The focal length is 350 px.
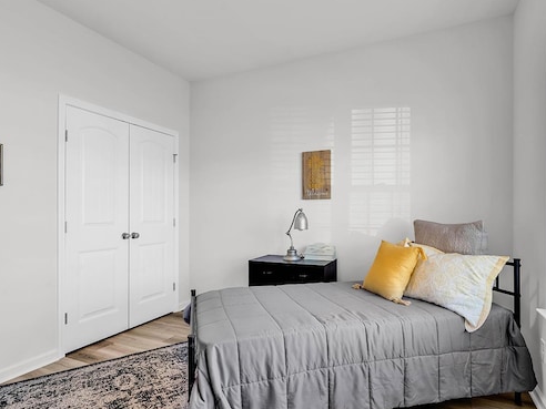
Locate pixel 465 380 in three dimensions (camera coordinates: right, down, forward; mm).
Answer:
(1069, 981, 1906)

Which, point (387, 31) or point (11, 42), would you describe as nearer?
point (11, 42)

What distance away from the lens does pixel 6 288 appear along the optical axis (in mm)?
2445

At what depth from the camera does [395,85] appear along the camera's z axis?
3.17m

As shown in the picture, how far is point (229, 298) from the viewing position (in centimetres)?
223

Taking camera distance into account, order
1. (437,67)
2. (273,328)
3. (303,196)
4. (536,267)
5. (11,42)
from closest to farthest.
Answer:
(273,328) < (536,267) < (11,42) < (437,67) < (303,196)

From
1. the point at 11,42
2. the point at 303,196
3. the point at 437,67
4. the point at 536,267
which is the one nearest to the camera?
the point at 536,267

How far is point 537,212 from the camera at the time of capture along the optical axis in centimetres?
214

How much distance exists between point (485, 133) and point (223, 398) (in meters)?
2.75

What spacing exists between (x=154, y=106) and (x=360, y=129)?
214cm

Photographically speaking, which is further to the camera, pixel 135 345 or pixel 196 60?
pixel 196 60

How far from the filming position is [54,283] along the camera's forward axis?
278 cm

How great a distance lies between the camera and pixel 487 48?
9.26 feet

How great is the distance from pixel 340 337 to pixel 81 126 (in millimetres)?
2669

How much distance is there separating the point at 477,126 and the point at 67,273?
3578mm

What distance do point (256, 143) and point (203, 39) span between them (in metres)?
1.13

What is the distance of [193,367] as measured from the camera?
1605 millimetres

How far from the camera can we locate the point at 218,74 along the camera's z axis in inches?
158

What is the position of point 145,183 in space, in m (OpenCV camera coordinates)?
(-1.31, -0.21, 3.61)

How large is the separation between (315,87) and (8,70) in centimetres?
252

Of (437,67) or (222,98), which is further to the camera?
(222,98)

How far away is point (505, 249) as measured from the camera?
8.97 feet

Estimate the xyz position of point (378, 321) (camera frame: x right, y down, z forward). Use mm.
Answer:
(568, 632, 1852)
